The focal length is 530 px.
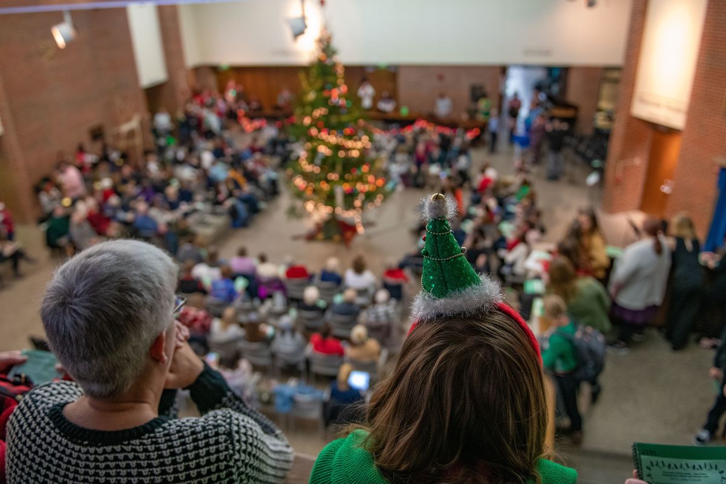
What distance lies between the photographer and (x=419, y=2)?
15.1 m

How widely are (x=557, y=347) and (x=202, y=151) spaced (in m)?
11.6

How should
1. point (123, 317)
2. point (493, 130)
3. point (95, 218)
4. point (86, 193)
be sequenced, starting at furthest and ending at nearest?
1. point (493, 130)
2. point (86, 193)
3. point (95, 218)
4. point (123, 317)

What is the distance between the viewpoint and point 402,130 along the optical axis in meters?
17.2

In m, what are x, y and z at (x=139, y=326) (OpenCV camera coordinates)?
(-0.56, 0.21, 1.34)

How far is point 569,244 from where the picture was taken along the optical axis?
21.4 ft

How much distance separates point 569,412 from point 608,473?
660mm

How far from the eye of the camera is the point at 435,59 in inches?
611

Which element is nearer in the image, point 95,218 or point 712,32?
point 712,32

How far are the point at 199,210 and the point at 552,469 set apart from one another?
34.9ft

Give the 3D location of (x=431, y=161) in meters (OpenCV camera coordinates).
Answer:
(1.75, -2.07, 13.73)

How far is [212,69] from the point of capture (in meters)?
19.7

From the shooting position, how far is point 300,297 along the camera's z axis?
7820mm

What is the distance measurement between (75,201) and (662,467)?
38.6 ft

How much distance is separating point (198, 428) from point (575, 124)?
1748 centimetres

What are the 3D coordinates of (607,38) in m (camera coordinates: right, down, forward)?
(6.10, -5.09, 13.33)

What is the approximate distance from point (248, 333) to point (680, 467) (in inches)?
204

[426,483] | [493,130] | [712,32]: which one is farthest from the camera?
[493,130]

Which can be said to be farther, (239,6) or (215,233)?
(239,6)

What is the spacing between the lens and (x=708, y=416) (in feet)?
16.0

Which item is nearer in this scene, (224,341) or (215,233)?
(224,341)

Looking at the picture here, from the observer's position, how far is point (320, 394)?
5539 mm

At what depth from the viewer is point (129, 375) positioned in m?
1.36
